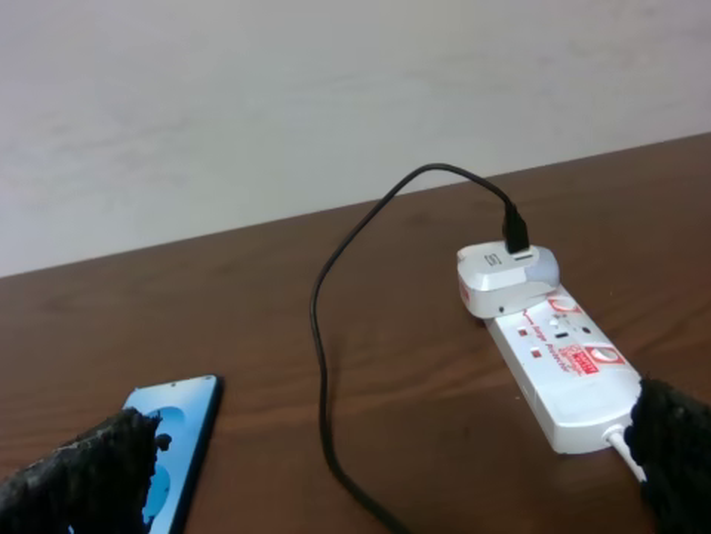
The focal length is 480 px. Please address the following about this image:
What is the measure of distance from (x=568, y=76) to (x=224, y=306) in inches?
18.49

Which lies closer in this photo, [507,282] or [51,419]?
[507,282]

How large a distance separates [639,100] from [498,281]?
0.40 m

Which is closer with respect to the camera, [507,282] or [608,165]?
[507,282]

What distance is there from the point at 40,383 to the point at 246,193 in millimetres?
295

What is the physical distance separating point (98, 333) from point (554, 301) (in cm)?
41.6

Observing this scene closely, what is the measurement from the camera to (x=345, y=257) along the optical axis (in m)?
0.51

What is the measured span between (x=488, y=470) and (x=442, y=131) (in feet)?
1.38

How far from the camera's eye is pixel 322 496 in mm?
275

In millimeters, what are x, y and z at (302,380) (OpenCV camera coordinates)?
(-39, 85, 361)

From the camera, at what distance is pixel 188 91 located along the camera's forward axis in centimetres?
53.9

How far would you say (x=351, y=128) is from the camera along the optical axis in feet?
1.87

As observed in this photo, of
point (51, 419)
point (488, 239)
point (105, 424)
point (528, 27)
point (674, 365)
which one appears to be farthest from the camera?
point (528, 27)

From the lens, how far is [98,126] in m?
0.55

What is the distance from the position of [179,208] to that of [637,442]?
23.34 inches

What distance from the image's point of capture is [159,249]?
0.61m

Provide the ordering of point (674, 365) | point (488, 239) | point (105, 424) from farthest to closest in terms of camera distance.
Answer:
point (488, 239)
point (674, 365)
point (105, 424)

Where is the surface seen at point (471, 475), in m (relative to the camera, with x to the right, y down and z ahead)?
(0.065, 0.117, 0.267)

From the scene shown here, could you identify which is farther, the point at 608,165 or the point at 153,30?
the point at 608,165

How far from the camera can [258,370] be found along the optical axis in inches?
15.00

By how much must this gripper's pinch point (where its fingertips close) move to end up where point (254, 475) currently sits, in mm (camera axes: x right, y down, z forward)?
(-66, 93, 202)

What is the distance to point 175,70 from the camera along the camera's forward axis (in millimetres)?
528

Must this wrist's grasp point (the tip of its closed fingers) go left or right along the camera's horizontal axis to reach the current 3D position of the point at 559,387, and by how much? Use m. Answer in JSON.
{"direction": "right", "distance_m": 0.118}

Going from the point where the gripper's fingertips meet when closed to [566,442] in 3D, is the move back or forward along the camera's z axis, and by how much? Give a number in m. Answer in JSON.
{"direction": "forward", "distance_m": 0.168}

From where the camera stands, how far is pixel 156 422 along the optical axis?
34.0cm

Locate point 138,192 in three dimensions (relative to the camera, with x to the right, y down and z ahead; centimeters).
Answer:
(-26.3, -9.1, 59.1)

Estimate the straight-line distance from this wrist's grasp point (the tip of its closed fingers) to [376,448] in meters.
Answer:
0.21
